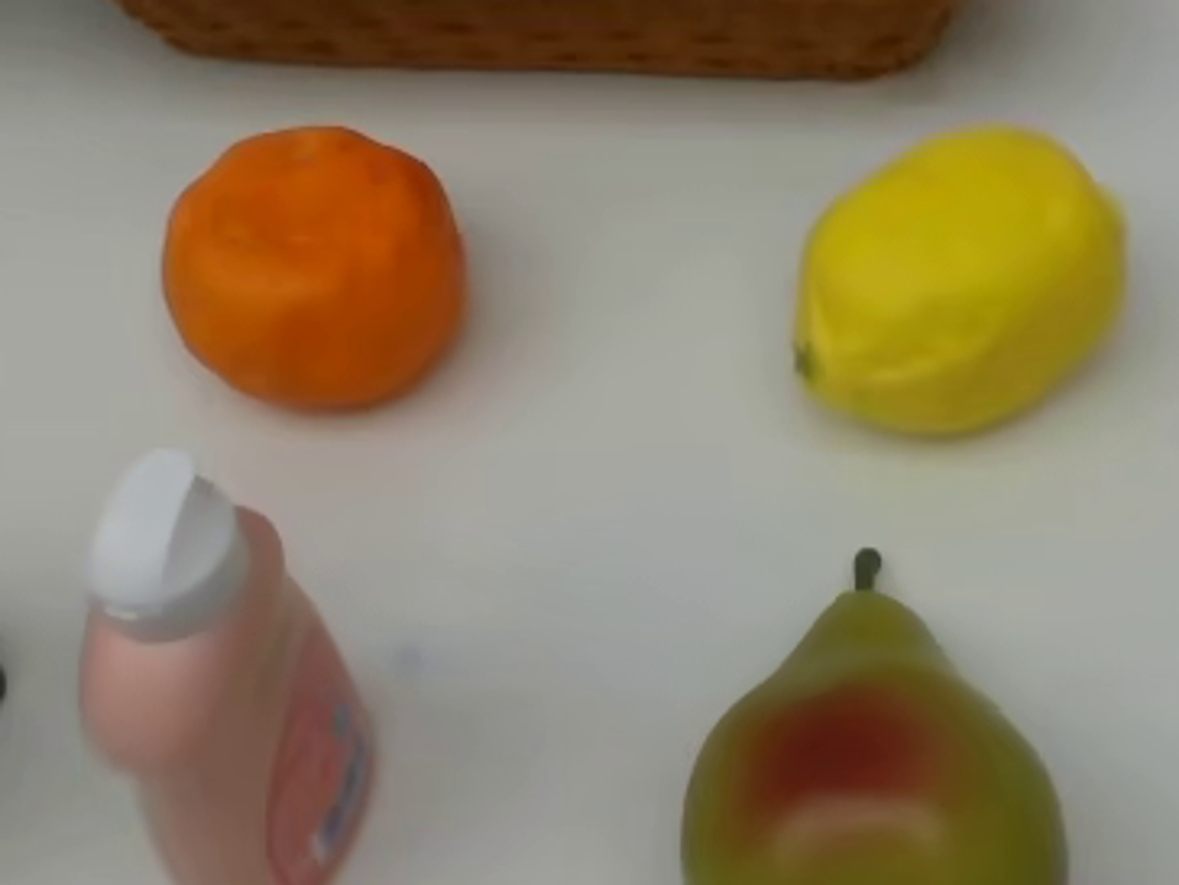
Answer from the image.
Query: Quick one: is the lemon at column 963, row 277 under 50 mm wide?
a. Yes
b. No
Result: b
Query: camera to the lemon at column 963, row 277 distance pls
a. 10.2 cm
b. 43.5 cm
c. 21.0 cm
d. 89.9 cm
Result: b
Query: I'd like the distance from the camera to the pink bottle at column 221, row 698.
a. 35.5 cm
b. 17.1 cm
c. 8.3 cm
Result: a
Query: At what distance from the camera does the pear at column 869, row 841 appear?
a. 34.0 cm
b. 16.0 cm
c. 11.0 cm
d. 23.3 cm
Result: a
